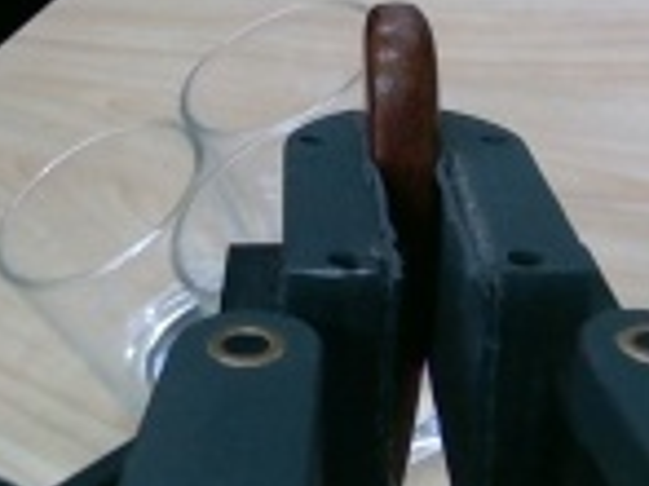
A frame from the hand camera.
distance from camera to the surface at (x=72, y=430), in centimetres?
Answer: Roughly 35.4 cm
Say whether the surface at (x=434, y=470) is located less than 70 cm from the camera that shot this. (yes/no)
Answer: Yes
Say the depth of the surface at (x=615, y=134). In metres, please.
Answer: Roughly 0.356 m
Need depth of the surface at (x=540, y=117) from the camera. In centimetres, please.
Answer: Roughly 37.8 cm
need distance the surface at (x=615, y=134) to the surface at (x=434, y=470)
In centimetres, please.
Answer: Roughly 14.7 cm
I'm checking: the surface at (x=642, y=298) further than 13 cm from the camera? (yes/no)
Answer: Yes
